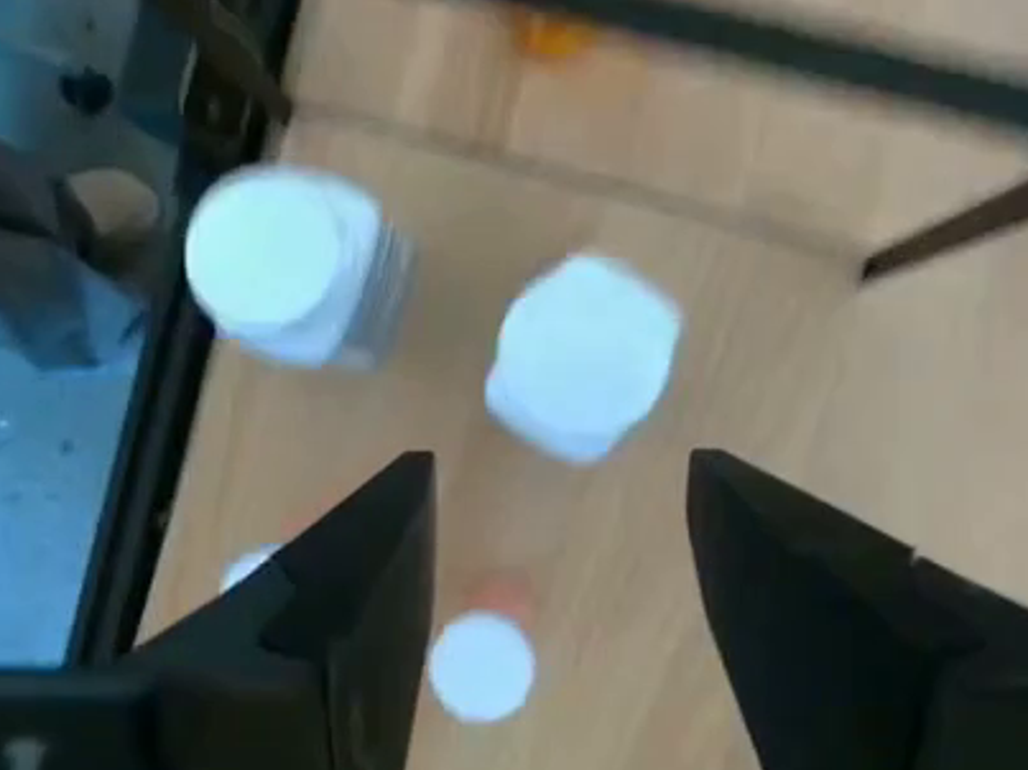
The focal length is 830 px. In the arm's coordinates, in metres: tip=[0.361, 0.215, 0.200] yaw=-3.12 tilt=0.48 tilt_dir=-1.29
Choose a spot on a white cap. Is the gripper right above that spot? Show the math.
White cap: pixel (480, 656)
Going straight down, the gripper lands at: (583, 462)
Error right in the picture ≈ -0.026 m
Error up in the picture ≈ -0.048 m
Picture right, in the arm's axes = (cos(yaw), sin(yaw)) = (cos(-3.12), sin(-3.12)) = (-1.000, -0.022)
Picture up, in the arm's axes = (-sin(yaw), cos(yaw)) = (0.022, -1.000)
Move = error right × picture right + error up × picture up = -0.026 × (-1.000, -0.022) + (-0.048) × (0.022, -1.000) = (0.025, 0.049) m
New position = tip + move = (0.361, 0.215) + (0.025, 0.049) = (0.386, 0.264) m
Length of the move = √(0.025² + 0.049²) = 0.055 m
Lined up (within 0.02 m)? 0.055 ≥ 0.02, so no
